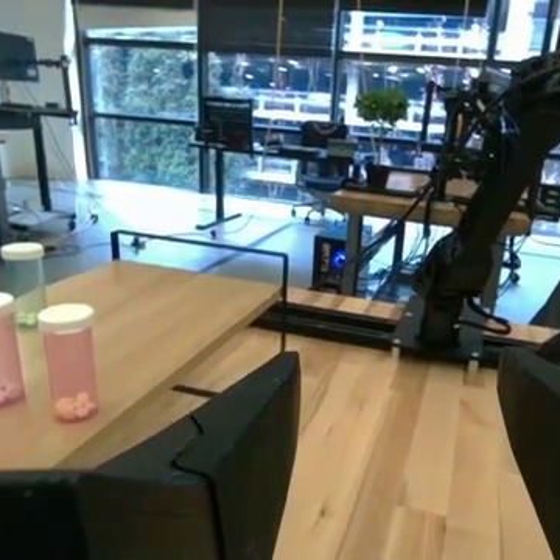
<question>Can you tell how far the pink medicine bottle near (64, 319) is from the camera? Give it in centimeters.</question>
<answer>It's 26.0 centimeters away.</answer>
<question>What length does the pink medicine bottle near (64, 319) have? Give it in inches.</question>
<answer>Somewhere around 2.6 inches.</answer>
